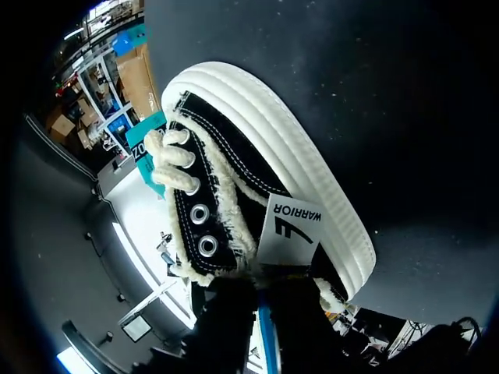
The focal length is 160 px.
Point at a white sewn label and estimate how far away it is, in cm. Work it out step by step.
Position in the image: (293, 226)
Edge pixels: (285, 265), (299, 200)
Size in the image = sqrt((299 - 285)^2 + (265 - 200)^2) = 66 px
Real size ≈ 3.5 cm
Distance = focal length * real size / size in the image = 160 * 3.5 / 66 = 8.5 cm
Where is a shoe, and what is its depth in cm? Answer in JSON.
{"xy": [232, 148], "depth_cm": 8.8}
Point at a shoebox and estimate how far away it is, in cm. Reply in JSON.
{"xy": [157, 121], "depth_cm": 38.4}
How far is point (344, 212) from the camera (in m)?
0.09
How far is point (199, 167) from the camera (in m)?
0.09
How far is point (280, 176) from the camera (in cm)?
8.5
